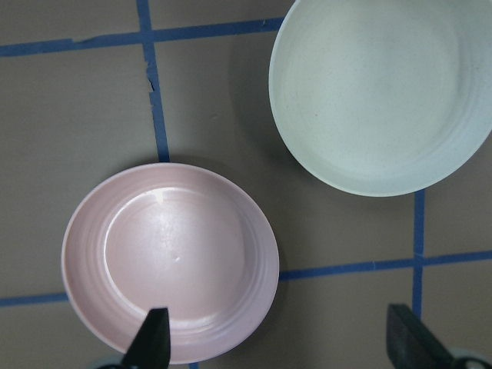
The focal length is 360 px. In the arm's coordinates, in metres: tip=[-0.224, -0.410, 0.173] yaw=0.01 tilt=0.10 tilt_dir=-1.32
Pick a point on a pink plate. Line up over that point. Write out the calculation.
Pink plate: at (167, 234)
Where the gripper would land: (258, 211)
Offset right in the picture ~ -0.088 m
Offset up in the picture ~ -0.028 m
Picture right, in the arm's axes = (cos(yaw), sin(yaw)) = (cos(0.01), sin(0.01)) = (1.000, 0.010)
Picture up, in the arm's axes = (-sin(yaw), cos(yaw)) = (-0.010, 1.000)
Move = offset right * picture right + offset up * picture up = -0.088 * (1.000, 0.010) + (-0.028) * (-0.010, 1.000) = (-0.088, -0.029) m
New position = tip + move = (-0.224, -0.410) + (-0.088, -0.029) = (-0.312, -0.439) m
Distance to move = sqrt((-0.088)**2 + (-0.029)**2) = 0.093 m
Already lined up (within 0.02 m)? 0.093 >= 0.02, so no
